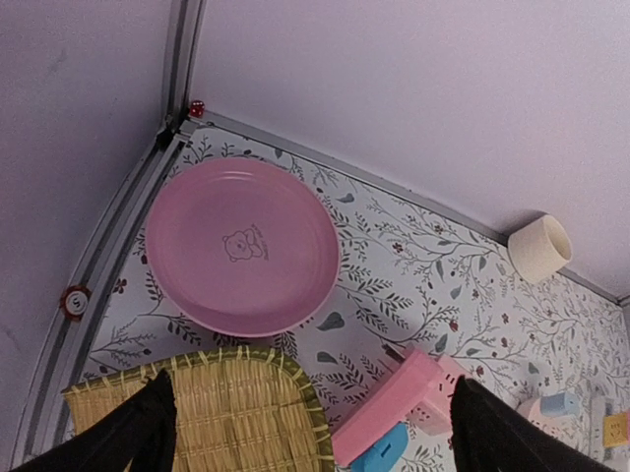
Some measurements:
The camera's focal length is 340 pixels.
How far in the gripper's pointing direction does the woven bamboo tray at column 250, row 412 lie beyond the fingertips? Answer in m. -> around 0.104 m
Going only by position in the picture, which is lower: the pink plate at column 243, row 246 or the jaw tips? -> the jaw tips
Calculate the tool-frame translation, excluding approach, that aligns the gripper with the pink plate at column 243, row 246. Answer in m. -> left: 0.072 m and down: 0.073 m
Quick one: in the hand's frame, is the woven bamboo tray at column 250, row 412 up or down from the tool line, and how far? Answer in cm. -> down: 16.6 cm
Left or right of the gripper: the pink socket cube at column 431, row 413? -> right
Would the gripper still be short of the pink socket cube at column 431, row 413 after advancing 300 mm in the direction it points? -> no
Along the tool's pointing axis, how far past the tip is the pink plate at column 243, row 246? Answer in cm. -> around 23.9 cm
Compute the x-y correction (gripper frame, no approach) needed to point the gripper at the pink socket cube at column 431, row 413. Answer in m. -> right: 0.111 m and down: 0.183 m
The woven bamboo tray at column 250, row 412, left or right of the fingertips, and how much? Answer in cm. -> left: 5.4 cm
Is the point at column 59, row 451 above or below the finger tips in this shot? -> below
